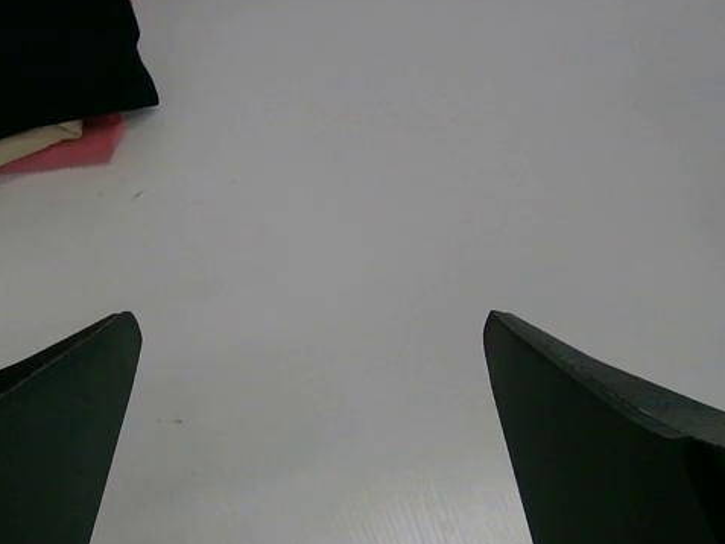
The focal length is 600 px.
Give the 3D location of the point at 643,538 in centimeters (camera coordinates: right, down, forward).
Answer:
(3.7, 3.6, 8.3)

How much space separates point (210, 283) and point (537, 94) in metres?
0.329

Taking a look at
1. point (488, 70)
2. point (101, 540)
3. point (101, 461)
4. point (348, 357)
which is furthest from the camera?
point (488, 70)

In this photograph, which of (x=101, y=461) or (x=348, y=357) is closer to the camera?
(x=101, y=461)

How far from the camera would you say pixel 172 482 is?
345 millimetres

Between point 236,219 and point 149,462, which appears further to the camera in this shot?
point 236,219

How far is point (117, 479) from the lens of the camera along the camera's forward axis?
34.1 centimetres

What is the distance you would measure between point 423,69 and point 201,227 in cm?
24.7

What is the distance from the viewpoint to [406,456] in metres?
0.369

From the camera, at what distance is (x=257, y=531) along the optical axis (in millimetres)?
339

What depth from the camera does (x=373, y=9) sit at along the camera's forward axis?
1.834 feet

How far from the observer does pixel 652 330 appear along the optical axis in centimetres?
43.0

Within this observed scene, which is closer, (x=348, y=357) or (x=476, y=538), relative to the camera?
(x=476, y=538)

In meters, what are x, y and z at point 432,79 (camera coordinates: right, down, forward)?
(0.061, -0.168, 0.523)

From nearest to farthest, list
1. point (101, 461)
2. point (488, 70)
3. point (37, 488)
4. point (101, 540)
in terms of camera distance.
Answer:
1. point (37, 488)
2. point (101, 461)
3. point (101, 540)
4. point (488, 70)

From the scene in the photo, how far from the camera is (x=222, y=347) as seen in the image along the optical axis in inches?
15.21

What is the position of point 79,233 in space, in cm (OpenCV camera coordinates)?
(-20.2, -2.8, 41.1)

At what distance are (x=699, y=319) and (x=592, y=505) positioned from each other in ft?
1.296

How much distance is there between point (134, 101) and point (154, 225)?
10.8 centimetres

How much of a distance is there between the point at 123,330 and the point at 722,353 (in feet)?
1.385

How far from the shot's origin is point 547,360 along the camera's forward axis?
0.115m

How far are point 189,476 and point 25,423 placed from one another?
0.916 feet

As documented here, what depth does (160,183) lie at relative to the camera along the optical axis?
1.436ft
